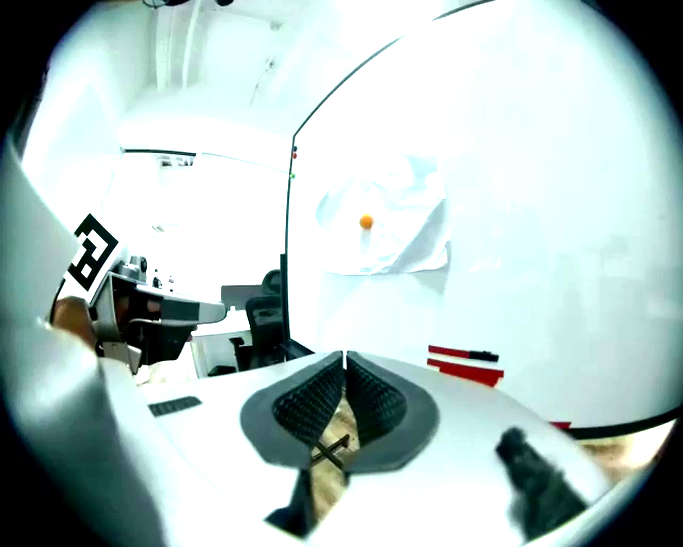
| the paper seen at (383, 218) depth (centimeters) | 27 |
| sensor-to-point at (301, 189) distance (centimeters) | 52 |
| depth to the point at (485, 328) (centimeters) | 15 |
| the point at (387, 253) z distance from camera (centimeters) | 26 |
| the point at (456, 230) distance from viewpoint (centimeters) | 18 |
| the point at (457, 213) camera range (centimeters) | 18 |
